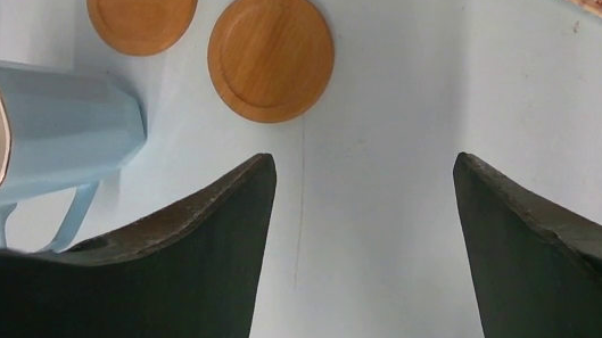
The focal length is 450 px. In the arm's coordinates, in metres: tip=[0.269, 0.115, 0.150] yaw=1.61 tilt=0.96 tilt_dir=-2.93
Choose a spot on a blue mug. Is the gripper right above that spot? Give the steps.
Blue mug: pixel (69, 129)
Going straight down, the gripper lands at: (417, 152)
Gap right in the image ≈ -0.184 m
Gap up in the image ≈ 0.015 m
Image right, in the arm's axes = (cos(yaw), sin(yaw)) = (cos(1.61), sin(1.61)) = (-0.039, 0.999)
Image up, in the arm's axes = (-sin(yaw), cos(yaw)) = (-0.999, -0.039)
Move = gap right · image right + gap up · image up = -0.184 · (-0.039, 0.999) + 0.015 · (-0.999, -0.039) = (-0.008, -0.184) m
Goal = tip + move = (0.269, 0.115) + (-0.008, -0.184) = (0.261, -0.069) m
Distance to move = √((-0.008)² + (-0.184)²) = 0.184 m
Lined up (within 0.02 m)? 0.184 ≥ 0.02, so no
